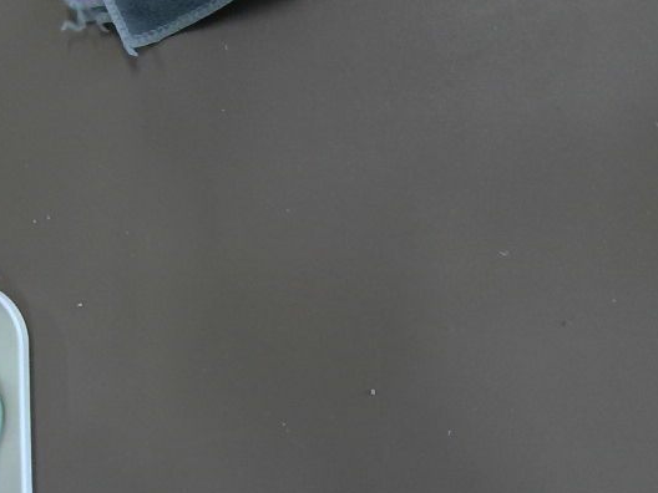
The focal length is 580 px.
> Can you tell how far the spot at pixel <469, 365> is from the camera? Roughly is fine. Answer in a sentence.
Seen from the camera, the spot at pixel <469, 365> lies at a depth of 29 cm.
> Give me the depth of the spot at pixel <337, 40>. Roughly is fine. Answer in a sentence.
The spot at pixel <337, 40> is at a depth of 29 cm.
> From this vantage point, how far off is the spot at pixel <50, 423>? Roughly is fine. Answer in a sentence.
Measured from the camera, the spot at pixel <50, 423> is 31 cm away.
